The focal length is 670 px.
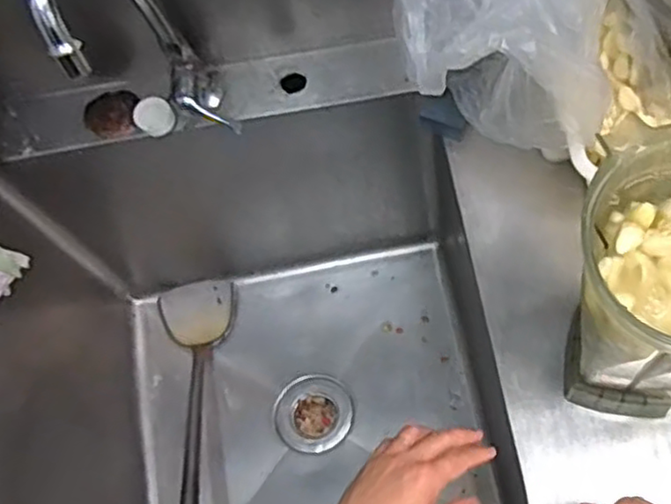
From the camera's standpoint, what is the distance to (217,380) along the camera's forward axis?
107.3cm

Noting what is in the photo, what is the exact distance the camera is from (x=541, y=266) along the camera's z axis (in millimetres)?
690

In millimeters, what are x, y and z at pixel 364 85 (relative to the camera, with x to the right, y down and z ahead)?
(44, -188, 833)

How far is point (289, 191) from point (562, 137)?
1.627 feet

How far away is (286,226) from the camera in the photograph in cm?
112.0

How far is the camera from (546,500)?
1.877 feet

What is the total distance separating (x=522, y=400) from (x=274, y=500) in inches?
19.59

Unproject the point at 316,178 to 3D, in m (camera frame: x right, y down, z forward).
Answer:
(-0.014, -0.097, 1.005)

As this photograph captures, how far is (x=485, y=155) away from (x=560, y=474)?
0.356 meters

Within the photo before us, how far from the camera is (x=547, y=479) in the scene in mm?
583

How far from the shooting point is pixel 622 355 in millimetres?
442

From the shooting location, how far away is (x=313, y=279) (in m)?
1.138

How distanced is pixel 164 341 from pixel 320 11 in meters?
0.568

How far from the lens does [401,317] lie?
3.527 ft

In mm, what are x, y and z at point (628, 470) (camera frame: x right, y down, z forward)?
(276, 205, 573)

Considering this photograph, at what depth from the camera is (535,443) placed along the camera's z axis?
0.603 m
